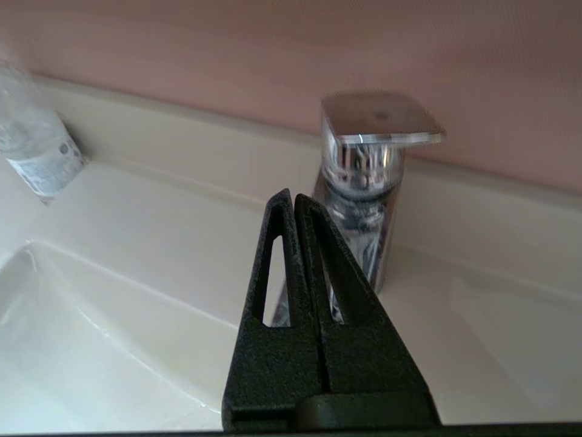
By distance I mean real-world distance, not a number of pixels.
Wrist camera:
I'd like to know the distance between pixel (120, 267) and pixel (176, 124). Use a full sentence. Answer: Pixel (120, 267) and pixel (176, 124) are 4.8in apart.
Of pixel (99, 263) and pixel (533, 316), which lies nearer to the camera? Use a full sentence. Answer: Of pixel (533, 316) and pixel (99, 263), the one nearer the lens is pixel (533, 316).
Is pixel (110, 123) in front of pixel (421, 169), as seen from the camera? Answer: No
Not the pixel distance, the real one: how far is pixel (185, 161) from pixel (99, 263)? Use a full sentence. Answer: Between pixel (185, 161) and pixel (99, 263), the distance is 4.3in.
